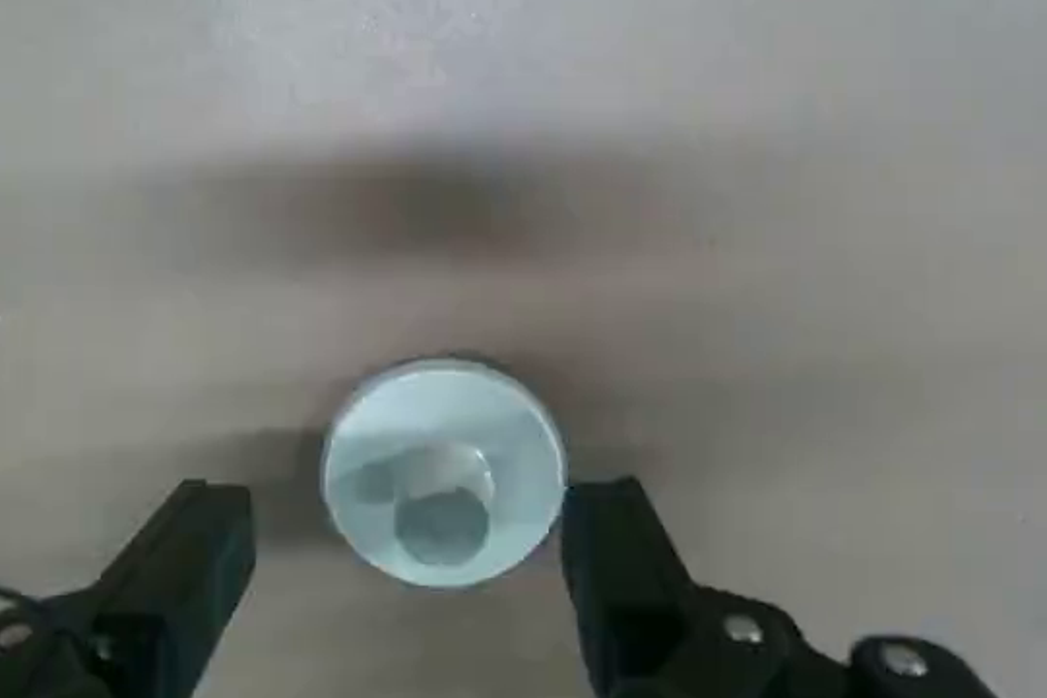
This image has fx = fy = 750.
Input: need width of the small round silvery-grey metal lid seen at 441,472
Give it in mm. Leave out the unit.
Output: 61
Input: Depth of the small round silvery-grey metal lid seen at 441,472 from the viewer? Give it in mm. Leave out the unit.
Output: 185
